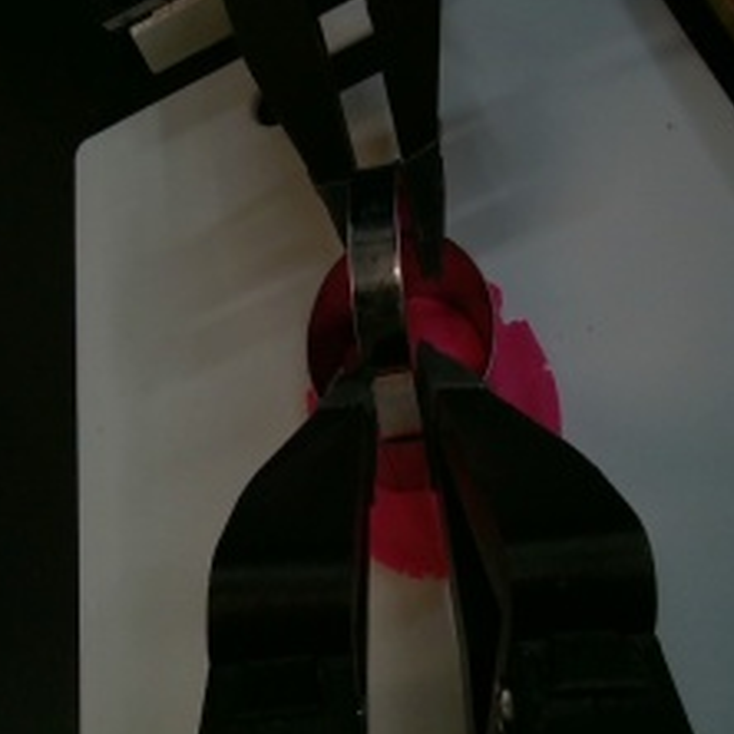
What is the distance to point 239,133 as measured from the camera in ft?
0.99

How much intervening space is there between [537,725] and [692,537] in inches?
6.36

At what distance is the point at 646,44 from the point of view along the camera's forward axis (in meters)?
0.26

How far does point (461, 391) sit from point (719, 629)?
135 millimetres

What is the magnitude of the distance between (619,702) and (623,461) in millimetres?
155

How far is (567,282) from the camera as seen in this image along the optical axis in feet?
0.76

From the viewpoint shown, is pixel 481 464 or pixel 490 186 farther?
pixel 490 186

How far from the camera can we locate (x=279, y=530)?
0.08m

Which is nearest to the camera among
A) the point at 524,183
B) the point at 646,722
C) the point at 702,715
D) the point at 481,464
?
the point at 646,722

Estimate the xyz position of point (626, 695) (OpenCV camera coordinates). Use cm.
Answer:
(3.3, 3.1, 6.6)

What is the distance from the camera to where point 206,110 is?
0.31 meters

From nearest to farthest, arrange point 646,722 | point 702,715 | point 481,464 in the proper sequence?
1. point 646,722
2. point 481,464
3. point 702,715

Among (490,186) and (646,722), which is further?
(490,186)

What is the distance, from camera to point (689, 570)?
0.622ft

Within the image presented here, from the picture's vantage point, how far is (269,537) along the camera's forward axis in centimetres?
7.7

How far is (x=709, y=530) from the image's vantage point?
192 millimetres

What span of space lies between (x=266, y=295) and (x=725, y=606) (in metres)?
0.22

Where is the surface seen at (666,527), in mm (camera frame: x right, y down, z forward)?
(113, 45, 195)

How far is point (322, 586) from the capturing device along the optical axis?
7.1cm

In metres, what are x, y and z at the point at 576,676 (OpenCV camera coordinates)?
(0.028, 0.030, 0.068)

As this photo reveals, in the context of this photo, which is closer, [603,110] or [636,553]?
[636,553]

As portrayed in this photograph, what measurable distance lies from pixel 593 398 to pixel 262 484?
0.17 metres
